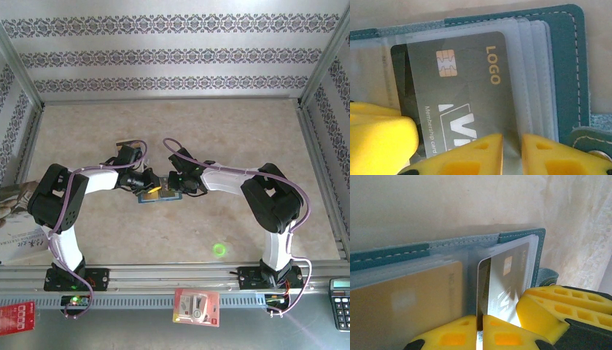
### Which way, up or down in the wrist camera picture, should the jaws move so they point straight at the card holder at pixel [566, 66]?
The gripper should go up.

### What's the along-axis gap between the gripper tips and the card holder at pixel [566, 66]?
It's 5 millimeters.

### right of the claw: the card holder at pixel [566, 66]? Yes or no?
yes

